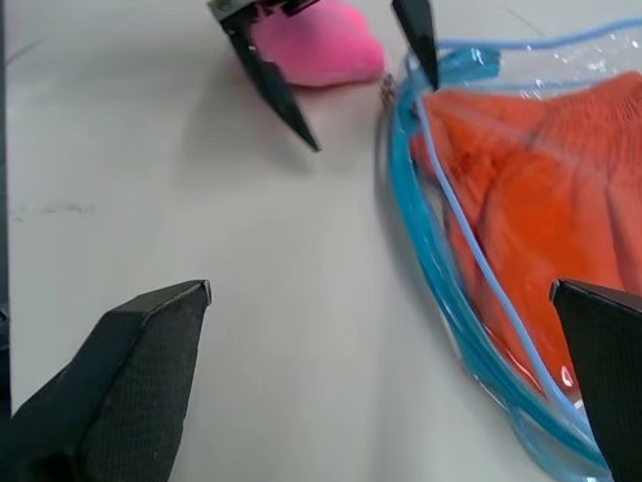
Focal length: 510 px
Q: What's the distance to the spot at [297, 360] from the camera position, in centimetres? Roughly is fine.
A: roughly 21 cm
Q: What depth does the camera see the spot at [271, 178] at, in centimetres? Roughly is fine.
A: roughly 28 cm
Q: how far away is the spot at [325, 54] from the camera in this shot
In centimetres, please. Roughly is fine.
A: roughly 30 cm
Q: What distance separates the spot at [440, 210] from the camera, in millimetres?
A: roughly 250 mm
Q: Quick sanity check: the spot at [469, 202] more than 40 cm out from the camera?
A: no
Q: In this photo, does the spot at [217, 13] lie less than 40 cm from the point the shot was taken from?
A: yes
